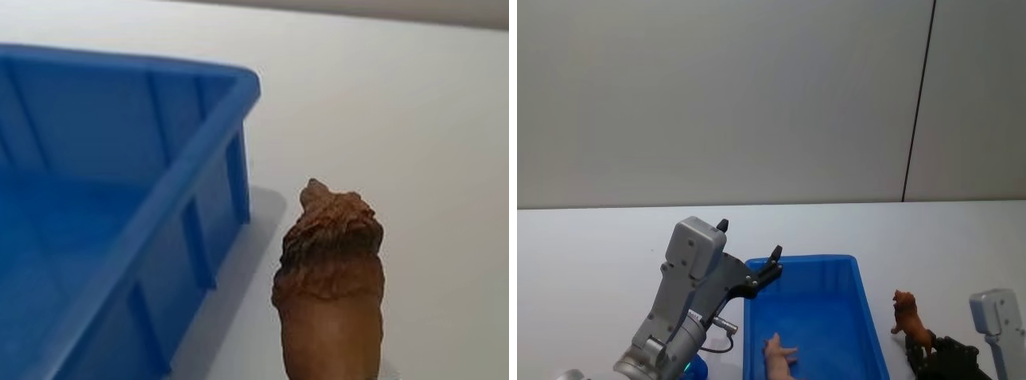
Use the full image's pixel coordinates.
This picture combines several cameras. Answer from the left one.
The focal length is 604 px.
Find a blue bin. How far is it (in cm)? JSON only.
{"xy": [101, 72], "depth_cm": 27.4}
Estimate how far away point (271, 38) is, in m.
0.44
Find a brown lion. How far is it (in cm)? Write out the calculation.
Position in the image: (334, 293)
Endpoints: (281, 352), (380, 355)
Apparent size = √((380 - 281)² + (355 - 352)²) = 99 px
Actual size ≈ 2.8 cm
Depth = focal length · actual size / apparent size = 604 · 2.8 / 99 = 17.1 cm
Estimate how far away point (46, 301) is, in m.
0.26
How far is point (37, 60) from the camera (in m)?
0.28
